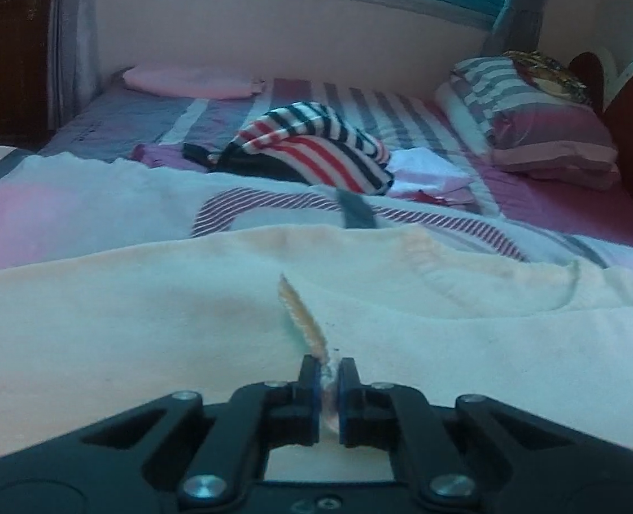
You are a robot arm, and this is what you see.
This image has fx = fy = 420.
* **camera-to-surface at (47, 85) distance:** 1.392 metres.
* **direct distance the surface at (123, 114)–the surface at (391, 352):** 1.228 metres.
* **the patterned quilt at (30, 217) depth value:** 0.255 metres.
* **greater camera distance (the surface at (546, 27), the surface at (396, 157)):** The surface at (546, 27).
